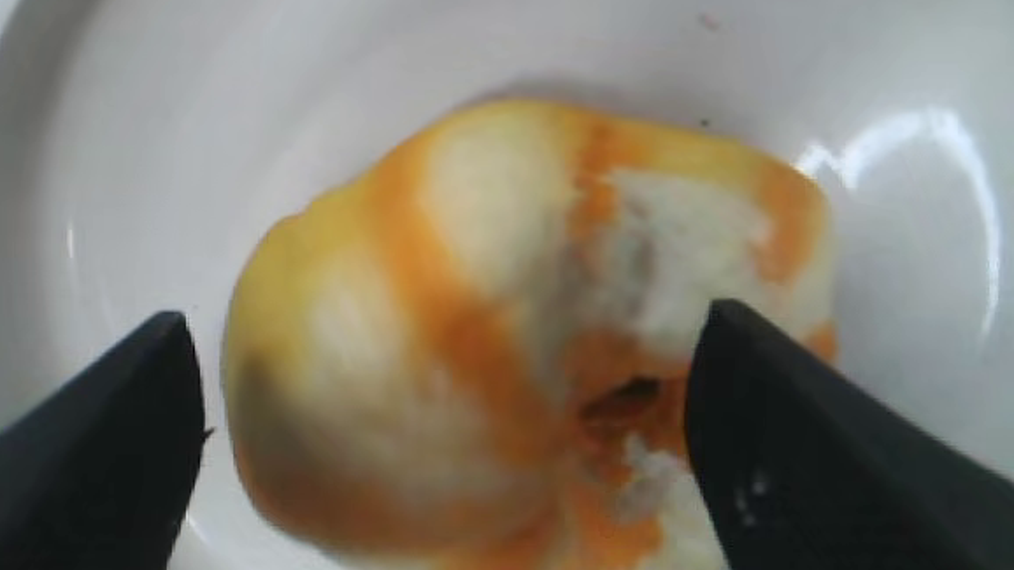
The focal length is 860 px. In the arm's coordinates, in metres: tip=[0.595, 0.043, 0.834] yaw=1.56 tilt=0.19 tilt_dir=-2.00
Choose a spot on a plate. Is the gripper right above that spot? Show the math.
Plate: pixel (104, 71)
Going straight down, the gripper lands at: (448, 378)
Offset right in the picture ≈ -0.066 m
Offset up in the picture ≈ 0.034 m
Picture right, in the arm's axes = (cos(yaw), sin(yaw)) = (cos(1.56), sin(1.56)) = (0.011, 1.000)
Picture up, in the arm's axes = (-sin(yaw), cos(yaw)) = (-1.000, 0.011)
Move = offset right × picture right + offset up × picture up = -0.066 × (0.011, 1.000) + 0.034 × (-1.000, 0.011) = (-0.035, -0.066) m
Goal = tip + move = (0.595, 0.043) + (-0.035, -0.066) = (0.560, -0.023) m
Distance to move = √((-0.035)² + (-0.066)²) = 0.075 m
Lined up (within 0.02 m)? 0.075 ≥ 0.02, so no
